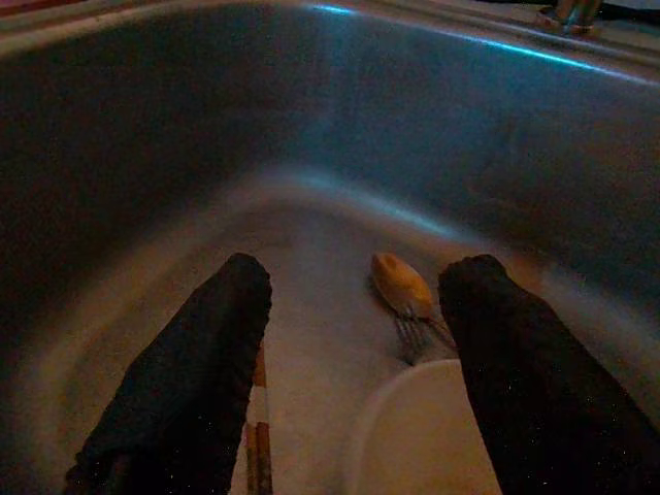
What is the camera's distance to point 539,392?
0.204 ft

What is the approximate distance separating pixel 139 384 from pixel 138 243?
0.280m

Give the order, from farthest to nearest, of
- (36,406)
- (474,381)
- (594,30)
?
(594,30) → (36,406) → (474,381)

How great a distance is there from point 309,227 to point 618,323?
10.47 inches

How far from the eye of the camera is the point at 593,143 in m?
0.288

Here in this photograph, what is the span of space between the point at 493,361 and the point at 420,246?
302 mm

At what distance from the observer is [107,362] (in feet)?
0.904

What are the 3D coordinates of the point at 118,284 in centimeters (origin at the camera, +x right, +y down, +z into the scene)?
(-15.8, 3.1, 30.2)

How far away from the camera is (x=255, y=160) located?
37.6cm

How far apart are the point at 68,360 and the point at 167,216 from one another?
0.124 m

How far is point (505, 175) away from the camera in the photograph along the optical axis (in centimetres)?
32.8

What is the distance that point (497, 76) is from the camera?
29.7cm

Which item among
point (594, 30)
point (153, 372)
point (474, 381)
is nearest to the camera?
point (153, 372)

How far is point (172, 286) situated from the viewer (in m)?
0.320

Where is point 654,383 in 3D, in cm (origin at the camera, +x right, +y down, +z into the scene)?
(23.4, 10.3, 29.9)

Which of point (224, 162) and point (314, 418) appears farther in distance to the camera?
point (224, 162)

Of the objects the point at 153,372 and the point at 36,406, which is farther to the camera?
the point at 36,406

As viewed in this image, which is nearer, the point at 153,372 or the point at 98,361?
the point at 153,372

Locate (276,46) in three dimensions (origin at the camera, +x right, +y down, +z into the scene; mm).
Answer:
(-44, -154, 326)

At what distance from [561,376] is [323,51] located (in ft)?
1.059

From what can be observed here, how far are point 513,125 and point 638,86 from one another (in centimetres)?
7.6

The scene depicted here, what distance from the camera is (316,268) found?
0.354 metres

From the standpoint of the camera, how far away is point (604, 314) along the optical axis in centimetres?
33.1
